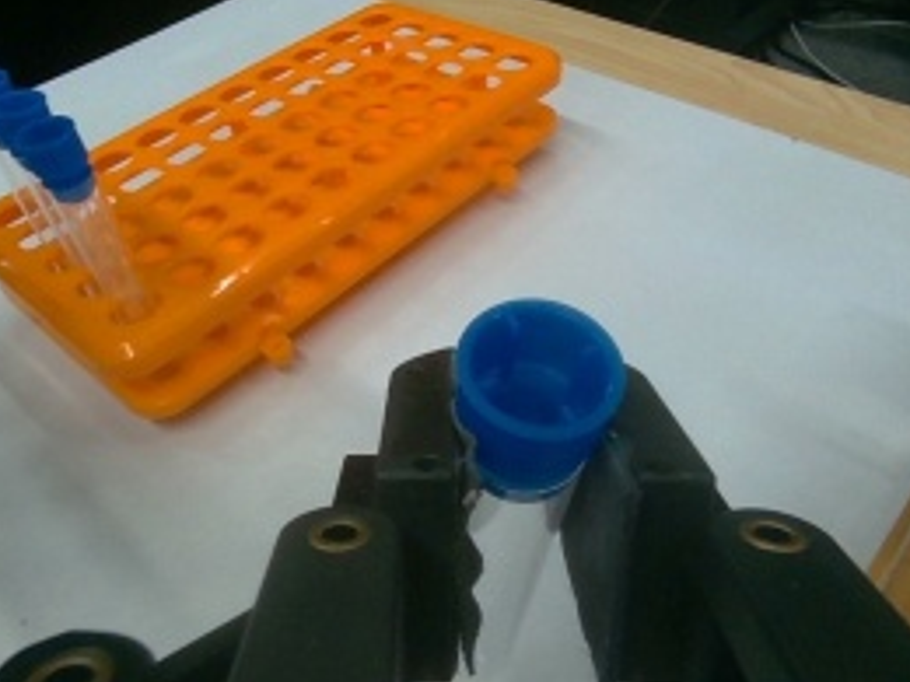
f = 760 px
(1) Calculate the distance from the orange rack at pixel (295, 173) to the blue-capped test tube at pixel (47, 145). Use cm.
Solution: 11.1 centimeters
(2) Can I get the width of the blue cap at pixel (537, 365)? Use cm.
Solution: 1.8 centimeters
